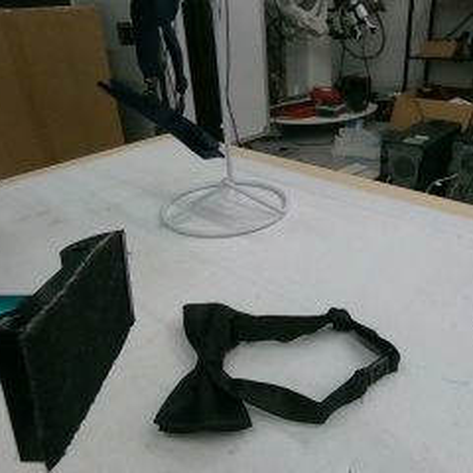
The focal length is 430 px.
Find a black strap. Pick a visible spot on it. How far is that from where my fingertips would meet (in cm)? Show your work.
Where the fingertips would meet: at (294, 260), depth ~ 11.2 cm
Black strap: at (203, 406), depth ~ 21.6 cm
Ahead = object depth - fingertip depth = 21.6 - 11.2 = 10.4 cm
Right of the fingertips ~ -3.7 cm
Down from the fingertips ~ 8.0 cm
Distance = sqrt(ahead**2 + right**2 + down**2) = sqrt(10.4**2 + (-3.7)**2 + 8.0**2) = 13.6 cm
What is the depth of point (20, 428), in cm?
6.0
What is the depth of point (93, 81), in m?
2.033
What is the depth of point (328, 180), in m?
0.560
